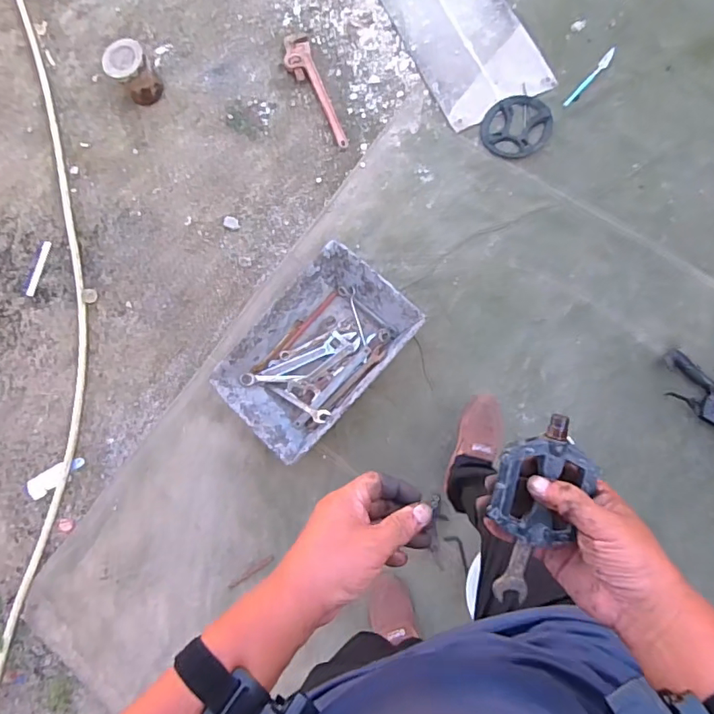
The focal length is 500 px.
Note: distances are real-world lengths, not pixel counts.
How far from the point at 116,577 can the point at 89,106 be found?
1350mm

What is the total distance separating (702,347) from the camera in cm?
117.3

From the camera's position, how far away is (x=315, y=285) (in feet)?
4.24

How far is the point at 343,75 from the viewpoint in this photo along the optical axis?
4.669 feet

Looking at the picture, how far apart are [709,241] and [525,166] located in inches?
19.15

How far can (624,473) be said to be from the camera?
118.5 centimetres

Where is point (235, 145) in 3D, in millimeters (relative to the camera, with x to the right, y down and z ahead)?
(-347, -605, 1433)

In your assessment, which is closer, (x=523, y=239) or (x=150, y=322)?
(x=523, y=239)

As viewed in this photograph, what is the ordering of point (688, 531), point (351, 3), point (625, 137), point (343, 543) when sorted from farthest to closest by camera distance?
point (351, 3) → point (625, 137) → point (688, 531) → point (343, 543)

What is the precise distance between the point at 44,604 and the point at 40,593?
0.03m

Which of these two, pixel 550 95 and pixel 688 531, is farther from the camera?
pixel 550 95

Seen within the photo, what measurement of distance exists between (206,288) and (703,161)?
1334 millimetres

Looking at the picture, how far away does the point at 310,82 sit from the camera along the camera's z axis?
142.4 cm

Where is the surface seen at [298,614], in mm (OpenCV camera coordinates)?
(-40, 177, 345)

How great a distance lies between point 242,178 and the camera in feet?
4.66

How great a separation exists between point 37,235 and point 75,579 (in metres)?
0.98

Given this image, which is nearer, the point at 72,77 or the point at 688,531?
the point at 688,531

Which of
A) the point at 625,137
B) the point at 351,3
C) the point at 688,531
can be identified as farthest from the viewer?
the point at 351,3

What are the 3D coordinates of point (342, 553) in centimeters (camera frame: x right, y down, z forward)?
(-1.1, 14.4, 36.8)

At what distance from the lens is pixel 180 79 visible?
1.48 m

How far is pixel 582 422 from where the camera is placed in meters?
1.21

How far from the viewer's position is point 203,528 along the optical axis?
131.9 centimetres

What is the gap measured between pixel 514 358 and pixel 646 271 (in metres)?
0.40
